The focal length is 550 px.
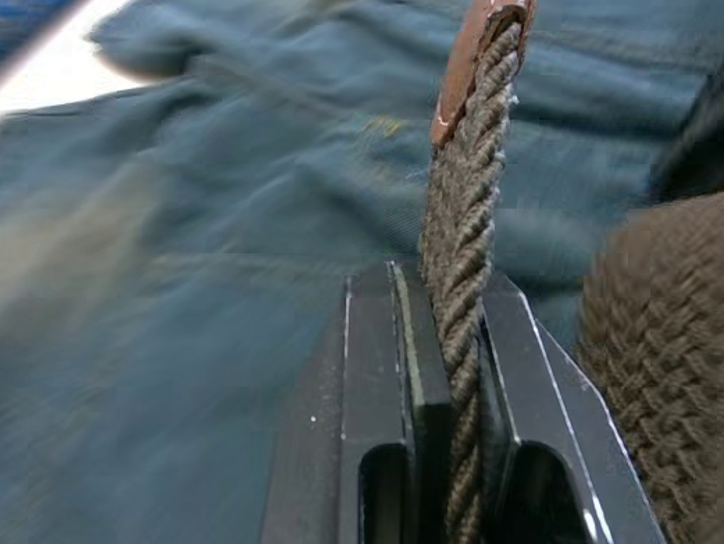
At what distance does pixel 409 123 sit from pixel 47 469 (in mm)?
188

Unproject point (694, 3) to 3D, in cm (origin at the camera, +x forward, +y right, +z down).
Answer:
(21.9, 13.8, -11.1)

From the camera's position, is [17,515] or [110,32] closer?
[17,515]

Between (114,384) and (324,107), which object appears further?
(324,107)

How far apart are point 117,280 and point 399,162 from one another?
5.19 inches

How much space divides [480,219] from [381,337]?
0.061 feet

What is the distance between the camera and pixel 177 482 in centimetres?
17.3

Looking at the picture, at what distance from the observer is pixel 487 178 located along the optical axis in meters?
0.067

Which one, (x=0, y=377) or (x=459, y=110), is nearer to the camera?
(x=459, y=110)

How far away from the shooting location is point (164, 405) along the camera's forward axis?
19.3 cm

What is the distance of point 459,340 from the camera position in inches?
2.51

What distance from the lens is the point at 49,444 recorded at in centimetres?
20.0

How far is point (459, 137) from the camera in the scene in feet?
0.251

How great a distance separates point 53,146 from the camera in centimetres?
33.6

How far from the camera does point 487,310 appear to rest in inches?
2.72

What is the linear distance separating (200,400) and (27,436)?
0.074 m

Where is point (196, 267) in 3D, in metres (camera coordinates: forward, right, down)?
(0.227, -0.068, -0.002)
